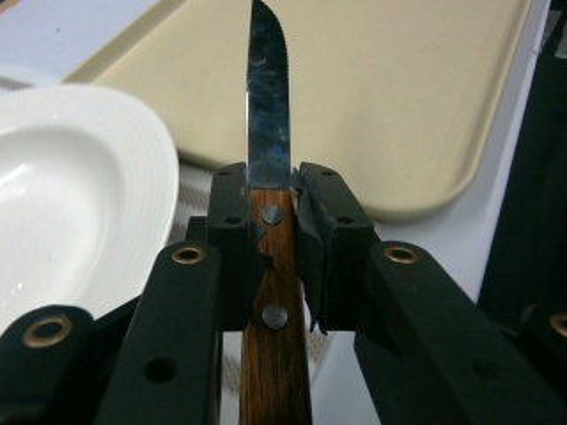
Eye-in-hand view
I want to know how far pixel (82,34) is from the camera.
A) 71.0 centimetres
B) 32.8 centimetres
B
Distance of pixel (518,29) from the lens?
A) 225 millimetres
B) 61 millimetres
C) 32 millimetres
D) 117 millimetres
A
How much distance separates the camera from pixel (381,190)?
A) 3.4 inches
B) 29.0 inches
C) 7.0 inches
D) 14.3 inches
C
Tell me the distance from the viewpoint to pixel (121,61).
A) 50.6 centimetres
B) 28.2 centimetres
B
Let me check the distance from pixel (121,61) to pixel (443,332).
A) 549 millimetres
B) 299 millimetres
B
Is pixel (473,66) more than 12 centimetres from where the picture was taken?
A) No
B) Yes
B
